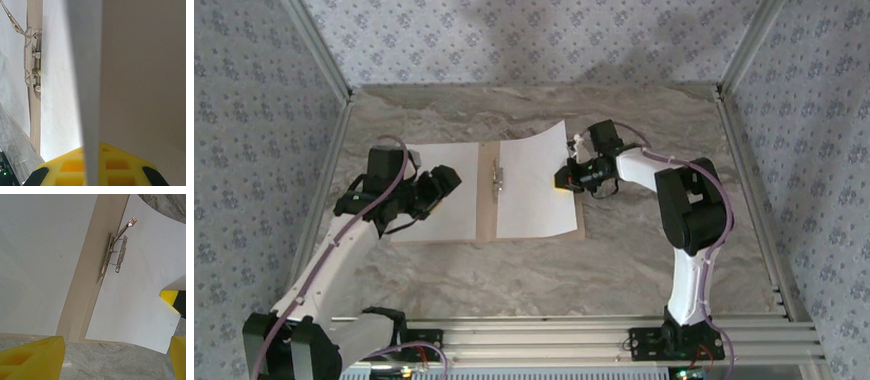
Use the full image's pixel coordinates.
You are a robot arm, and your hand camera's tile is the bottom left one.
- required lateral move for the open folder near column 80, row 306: Left.
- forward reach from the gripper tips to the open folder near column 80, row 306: 0.146 m.
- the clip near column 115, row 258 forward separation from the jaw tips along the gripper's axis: 0.219 m.
